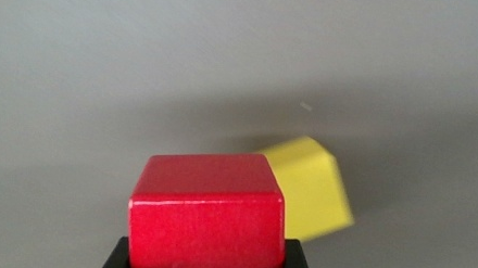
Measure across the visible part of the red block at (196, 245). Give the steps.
Actual size ≈ 5.0 cm
Opposite edges: (129, 246), (283, 244)
Size in pixels = √((283 − 129)² + (246 − 244)²) = 154 px
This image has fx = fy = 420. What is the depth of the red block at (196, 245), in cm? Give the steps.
Distance from the camera = focal length × actual size / size in pixels = 420 × 5.0 / 154 = 13.6 cm
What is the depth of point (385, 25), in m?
0.297
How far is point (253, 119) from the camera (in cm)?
29.9
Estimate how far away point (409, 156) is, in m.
0.312
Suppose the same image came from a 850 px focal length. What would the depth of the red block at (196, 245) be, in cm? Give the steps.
Distance from the camera = focal length × actual size / size in pixels = 850 × 5.0 / 154 = 27.6 cm
